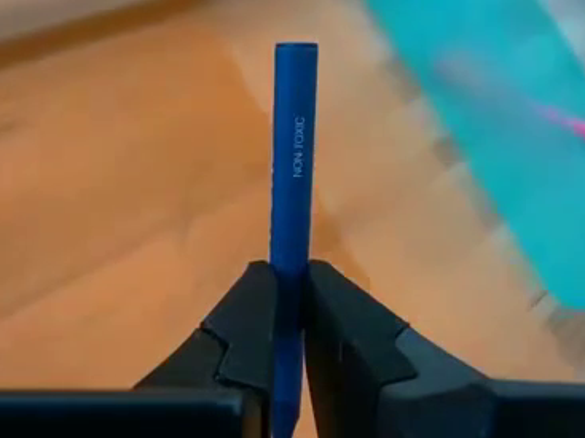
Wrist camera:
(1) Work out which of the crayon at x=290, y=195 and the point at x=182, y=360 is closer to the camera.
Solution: point at x=182, y=360
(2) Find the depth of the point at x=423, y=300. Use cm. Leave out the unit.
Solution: 26.9
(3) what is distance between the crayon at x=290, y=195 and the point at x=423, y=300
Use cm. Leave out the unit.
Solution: 19.0
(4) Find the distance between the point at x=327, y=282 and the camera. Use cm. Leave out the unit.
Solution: 9.5
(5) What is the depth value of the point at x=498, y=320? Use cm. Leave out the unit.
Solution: 28.8
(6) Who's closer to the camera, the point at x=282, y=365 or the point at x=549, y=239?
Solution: point at x=282, y=365
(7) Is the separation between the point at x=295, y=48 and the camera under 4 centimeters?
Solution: no
